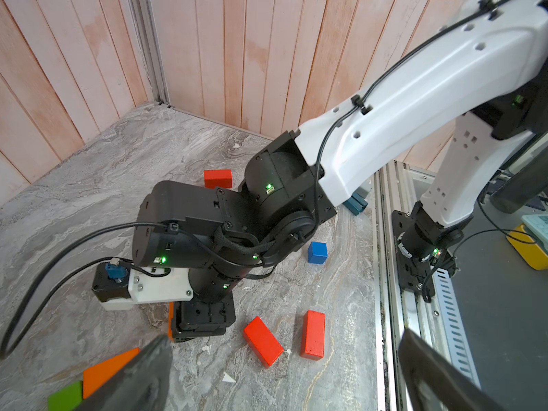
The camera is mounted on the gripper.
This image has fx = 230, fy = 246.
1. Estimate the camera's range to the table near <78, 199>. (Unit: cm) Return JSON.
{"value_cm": 46.4}
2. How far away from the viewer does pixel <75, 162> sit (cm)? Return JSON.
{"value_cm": 52.1}
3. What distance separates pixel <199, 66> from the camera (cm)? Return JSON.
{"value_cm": 67.5}
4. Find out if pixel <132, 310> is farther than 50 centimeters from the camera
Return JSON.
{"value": false}
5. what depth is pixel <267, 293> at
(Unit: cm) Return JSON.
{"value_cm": 40.1}
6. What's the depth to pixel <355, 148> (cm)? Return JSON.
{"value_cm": 18.0}
